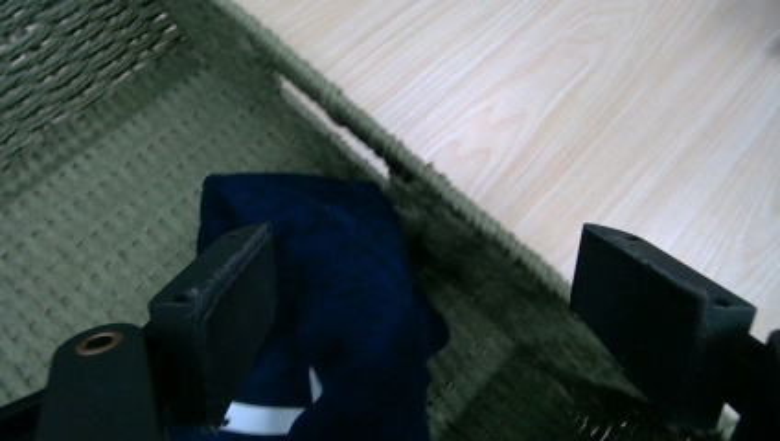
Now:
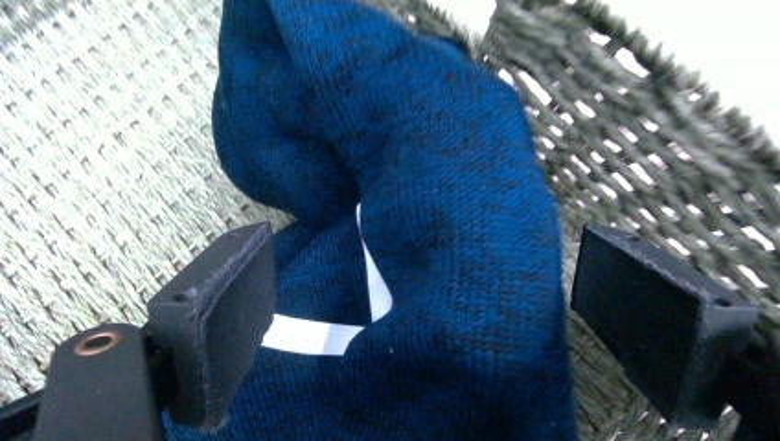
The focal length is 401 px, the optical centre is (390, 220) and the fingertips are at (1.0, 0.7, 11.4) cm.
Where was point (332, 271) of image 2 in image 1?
[282, 368]
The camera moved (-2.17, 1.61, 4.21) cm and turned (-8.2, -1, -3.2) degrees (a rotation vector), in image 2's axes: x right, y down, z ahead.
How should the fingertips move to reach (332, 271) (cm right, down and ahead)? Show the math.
Match in image 1: (282, 368)
Lens distortion: small
With the camera's turn undone = (282, 368) rotated by (8.2, 1, 3.2) degrees = (287, 299)
Disparity in x = 287 − 332 = -45 px
Pixels from centre = 287 − 390 = -103 px
Depth = (focal length × move right − pixels from centre × move ahead) / disparity = (401 × (-2.17) − (-103) × 4.21) / (-45) = (-870.17 − (-433.63)) / (-45) = -436.54 / (-45) = 9.7 cm
Right of the camera = (x − centre x) × depth / focal length = (332 − 390) × 9.7 / 401 = -1.4 cm
Down from the camera = (y − centre y) × depth / focal length = (271 − 220) × 9.7 / 401 = 1.2 cm
Offset = (right, down, depth) − fingertips = (-1.4, 1.2, 9.7) − (1.0, 0.7, 11.4) = (-2.4, 0.5, -1.7) cm
Between the fingers? maybe
